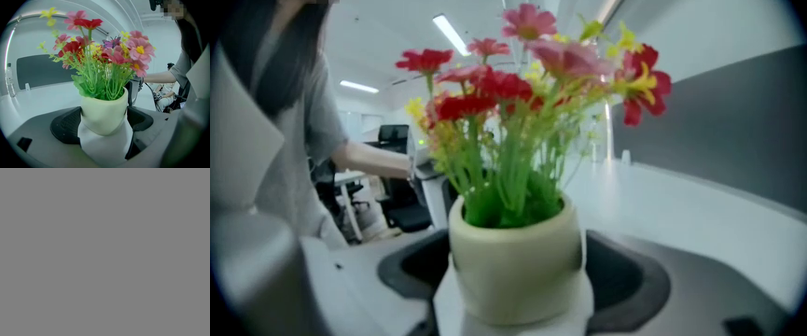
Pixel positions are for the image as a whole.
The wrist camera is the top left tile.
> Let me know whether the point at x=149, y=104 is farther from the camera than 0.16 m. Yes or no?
yes
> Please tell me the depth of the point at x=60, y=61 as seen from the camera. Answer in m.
0.317
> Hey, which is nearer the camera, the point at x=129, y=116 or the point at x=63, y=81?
point at x=129, y=116
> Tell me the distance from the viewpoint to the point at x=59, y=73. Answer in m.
0.329
